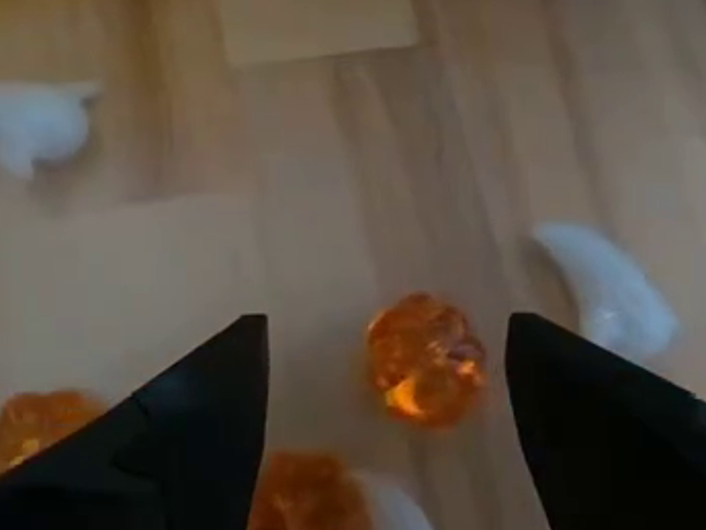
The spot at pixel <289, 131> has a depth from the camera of 13.4 cm.
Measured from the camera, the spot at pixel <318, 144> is 13.4 cm away.
